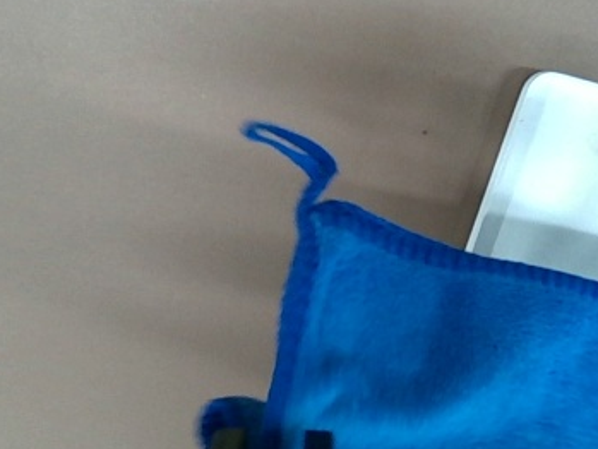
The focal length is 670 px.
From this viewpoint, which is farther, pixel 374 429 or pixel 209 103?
pixel 209 103

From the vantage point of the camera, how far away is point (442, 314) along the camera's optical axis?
0.176 metres

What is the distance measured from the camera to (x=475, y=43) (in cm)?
30.0

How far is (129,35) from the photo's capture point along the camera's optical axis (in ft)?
0.981

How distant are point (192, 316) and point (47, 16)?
0.157 meters

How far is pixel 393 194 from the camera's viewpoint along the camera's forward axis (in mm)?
322

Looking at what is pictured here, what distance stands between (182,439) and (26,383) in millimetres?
89

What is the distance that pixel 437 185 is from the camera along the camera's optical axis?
32.1cm

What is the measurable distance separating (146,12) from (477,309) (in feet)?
0.664

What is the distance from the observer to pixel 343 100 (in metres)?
0.308

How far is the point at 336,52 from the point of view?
11.86 inches

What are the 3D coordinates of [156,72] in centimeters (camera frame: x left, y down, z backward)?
(6.4, -6.9, -30.5)

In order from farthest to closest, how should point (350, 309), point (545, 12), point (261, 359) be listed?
1. point (261, 359)
2. point (545, 12)
3. point (350, 309)

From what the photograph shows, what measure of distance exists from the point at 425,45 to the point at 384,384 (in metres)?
0.179

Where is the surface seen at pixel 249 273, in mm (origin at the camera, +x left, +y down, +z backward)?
(25, 25, -335)

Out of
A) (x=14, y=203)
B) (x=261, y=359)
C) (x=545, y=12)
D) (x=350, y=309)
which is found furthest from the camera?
(x=261, y=359)

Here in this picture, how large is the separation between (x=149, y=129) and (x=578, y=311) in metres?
0.208

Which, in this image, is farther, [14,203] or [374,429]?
[14,203]

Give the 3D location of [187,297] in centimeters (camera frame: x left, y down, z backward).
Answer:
(5.7, 3.7, -33.9)

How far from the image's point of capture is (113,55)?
0.991 ft

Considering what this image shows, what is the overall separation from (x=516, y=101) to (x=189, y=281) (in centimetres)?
18.0

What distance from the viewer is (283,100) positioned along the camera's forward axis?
308 millimetres

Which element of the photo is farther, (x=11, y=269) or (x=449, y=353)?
(x=11, y=269)
